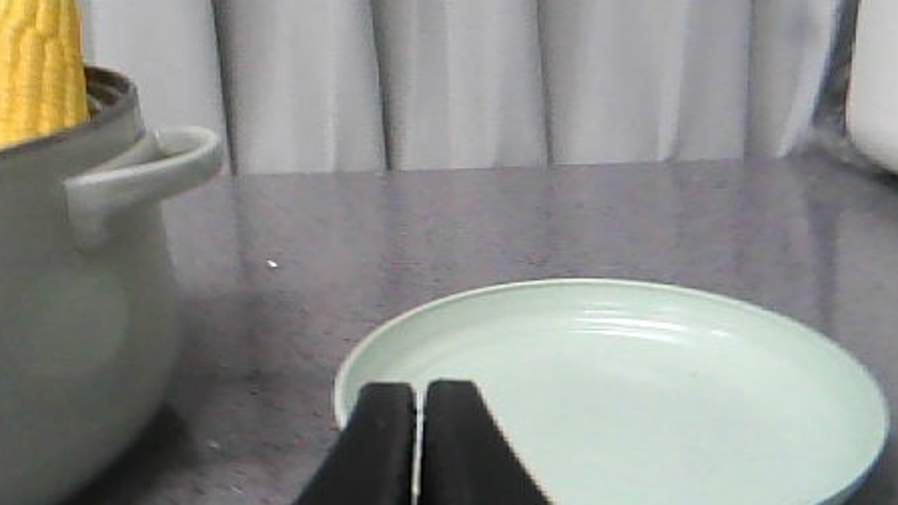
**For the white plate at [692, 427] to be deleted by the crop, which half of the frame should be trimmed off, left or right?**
right

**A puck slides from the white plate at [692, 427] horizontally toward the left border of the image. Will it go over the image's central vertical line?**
yes

